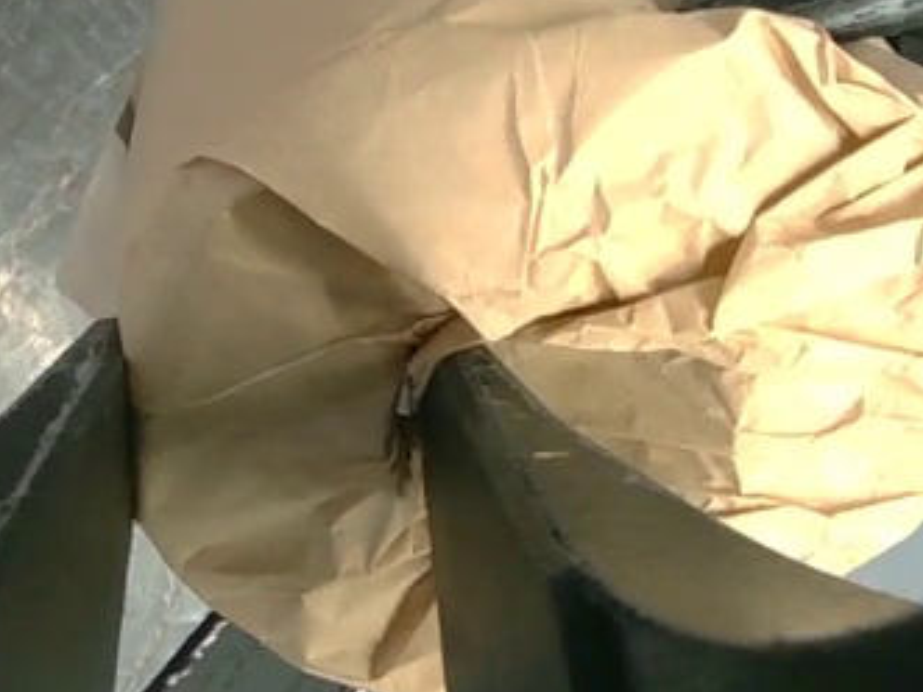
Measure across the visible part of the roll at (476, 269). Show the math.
Physical size: about 10.9 cm
Opposite edges: (149, 39), (879, 552)
Size in the image = sqrt((879 - 149)^2 + (552 - 39)^2) = 892 px
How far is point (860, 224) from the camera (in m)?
0.129
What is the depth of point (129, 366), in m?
0.127
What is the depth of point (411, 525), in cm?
13.8
